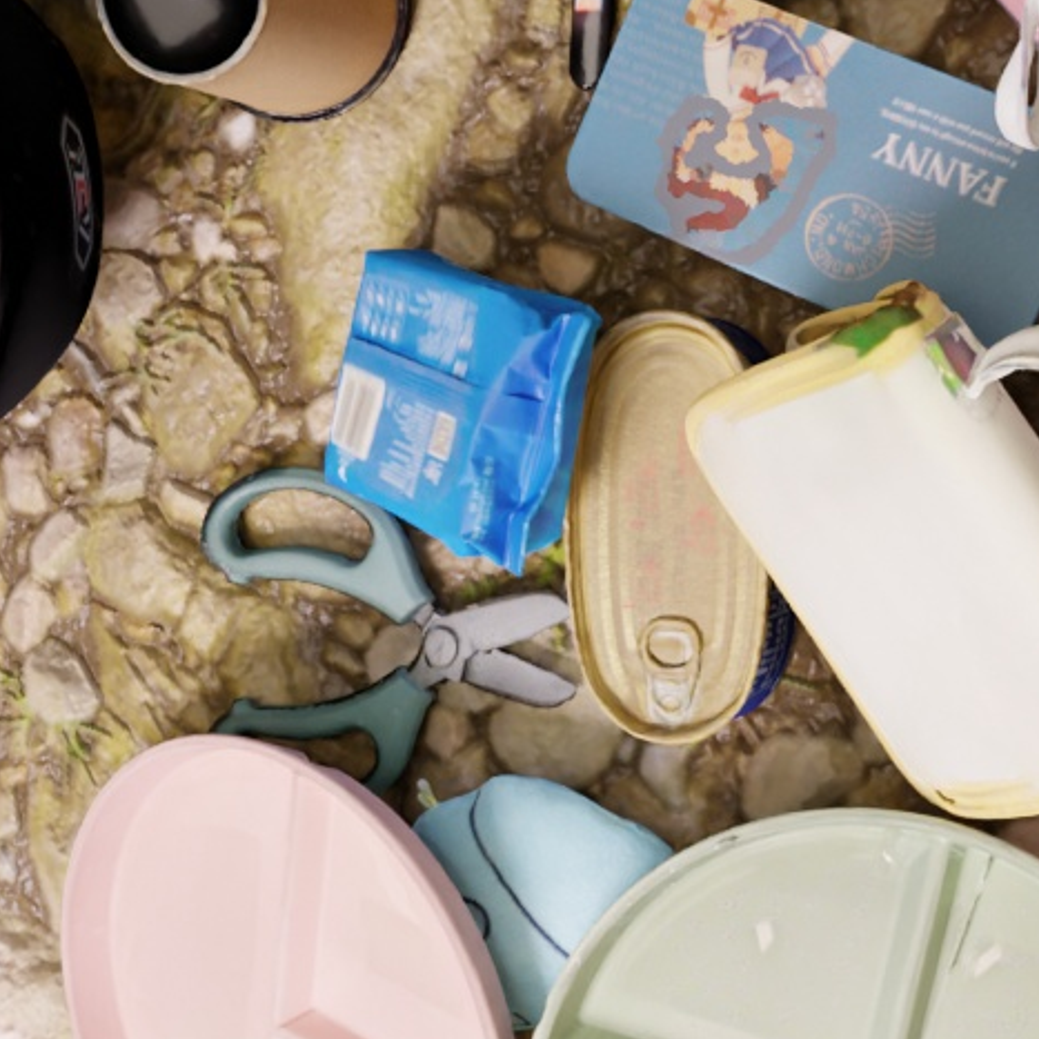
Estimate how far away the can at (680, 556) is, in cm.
71.5
